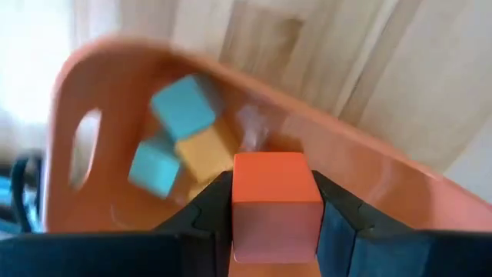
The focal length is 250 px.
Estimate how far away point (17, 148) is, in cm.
21.6
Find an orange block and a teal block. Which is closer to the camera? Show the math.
Orange block: pixel (277, 202), depth ≈ 7.7 cm
Teal block: pixel (154, 169), depth ≈ 17.4 cm
Compare the depths: 7.7 < 17.4
Closer: orange block
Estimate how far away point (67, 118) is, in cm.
11.2
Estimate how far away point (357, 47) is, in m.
0.154
